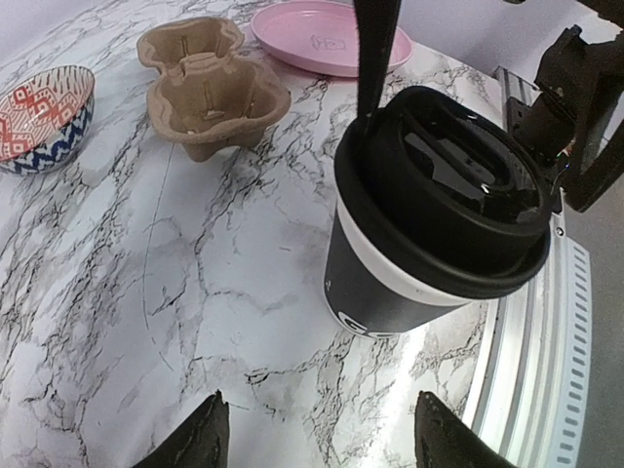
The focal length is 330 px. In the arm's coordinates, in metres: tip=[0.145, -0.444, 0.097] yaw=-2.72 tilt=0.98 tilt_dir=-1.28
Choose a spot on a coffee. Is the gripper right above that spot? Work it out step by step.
Coffee: pixel (429, 224)
Spot straight below the gripper: (295, 414)
Gap right in the picture ≈ 0.026 m
Gap up in the picture ≈ 0.049 m
Picture right, in the arm's axes = (cos(yaw), sin(yaw)) = (cos(-2.72), sin(-2.72)) = (-0.912, -0.409)
Picture up, in the arm's axes = (-sin(yaw), cos(yaw)) = (0.409, -0.912)
Move = gap right × picture right + gap up × picture up = 0.026 × (-0.912, -0.409) + 0.049 × (0.409, -0.912) = (-0.004, -0.055) m
Target = tip + move = (0.145, -0.444) + (-0.004, -0.055) = (0.141, -0.499) m
Length of the move = √((-0.004)² + (-0.055)²) = 0.055 m
Lined up (within 0.02 m)? 0.055 ≥ 0.02, so no
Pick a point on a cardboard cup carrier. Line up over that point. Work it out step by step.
Cardboard cup carrier: pixel (210, 88)
Spot straight below the gripper: (295, 414)
Gap right in the picture ≈ -0.083 m
Gap up in the picture ≈ 0.241 m
Picture right, in the arm's axes = (cos(yaw), sin(yaw)) = (cos(-2.72), sin(-2.72)) = (-0.912, -0.409)
Picture up, in the arm's axes = (-sin(yaw), cos(yaw)) = (0.409, -0.912)
Move = gap right × picture right + gap up × picture up = -0.083 × (-0.912, -0.409) + 0.241 × (0.409, -0.912) = (0.174, -0.186) m
Target = tip + move = (0.145, -0.444) + (0.174, -0.186) = (0.319, -0.630) m
Length of the move = √(0.174² + (-0.186)²) = 0.255 m
Lined up before moving (within 0.02 m)? 0.255 ≥ 0.02, so no
